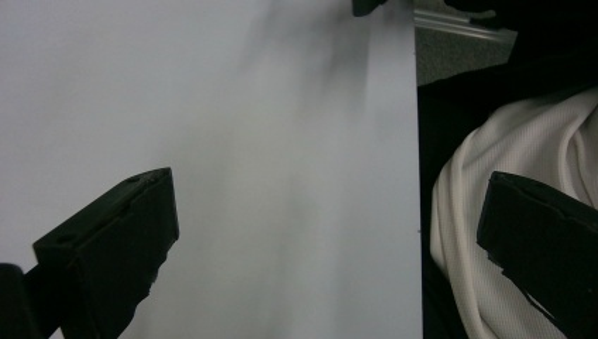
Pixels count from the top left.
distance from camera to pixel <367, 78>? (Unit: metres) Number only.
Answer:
0.326
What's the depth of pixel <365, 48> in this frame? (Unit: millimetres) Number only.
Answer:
343
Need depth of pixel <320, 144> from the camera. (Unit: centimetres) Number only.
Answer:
29.2
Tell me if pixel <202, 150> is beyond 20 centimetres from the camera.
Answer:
yep
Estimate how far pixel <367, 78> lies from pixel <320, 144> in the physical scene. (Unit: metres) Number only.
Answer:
0.096
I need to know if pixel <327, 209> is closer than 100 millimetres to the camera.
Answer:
nope
